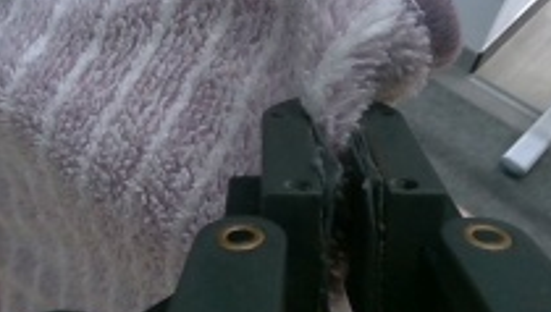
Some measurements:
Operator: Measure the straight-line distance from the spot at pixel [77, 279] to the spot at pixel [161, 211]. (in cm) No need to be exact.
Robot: 5 cm
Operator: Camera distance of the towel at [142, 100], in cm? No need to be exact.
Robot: 13 cm
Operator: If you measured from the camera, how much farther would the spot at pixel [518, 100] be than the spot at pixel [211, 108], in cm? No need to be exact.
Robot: 153 cm
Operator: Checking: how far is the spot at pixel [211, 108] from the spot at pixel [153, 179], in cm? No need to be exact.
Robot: 2 cm
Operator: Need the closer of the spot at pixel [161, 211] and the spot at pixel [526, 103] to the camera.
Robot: The spot at pixel [161, 211]
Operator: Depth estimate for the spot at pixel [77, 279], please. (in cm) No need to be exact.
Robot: 16 cm
